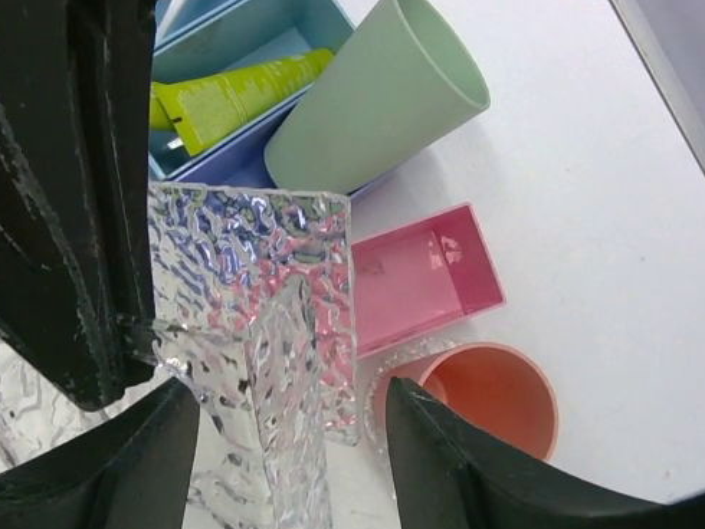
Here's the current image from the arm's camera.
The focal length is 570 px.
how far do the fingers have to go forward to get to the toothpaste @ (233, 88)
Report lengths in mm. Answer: The forward offset of the toothpaste @ (233, 88) from the gripper's fingertips along the approach axis is 268mm.
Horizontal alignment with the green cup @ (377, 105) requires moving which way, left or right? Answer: The lateral correction needed for the green cup @ (377, 105) is to the right.
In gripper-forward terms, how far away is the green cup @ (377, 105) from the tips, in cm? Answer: The gripper's remaining advance to be level with the green cup @ (377, 105) is 20.4cm.
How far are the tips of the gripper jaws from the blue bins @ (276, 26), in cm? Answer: From the end effector fingertips to the blue bins @ (276, 26) it is 36.3cm.
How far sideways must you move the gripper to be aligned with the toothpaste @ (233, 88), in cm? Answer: Centering the tool tip on the toothpaste @ (233, 88) calls for a sideways translation of 4.1cm left.
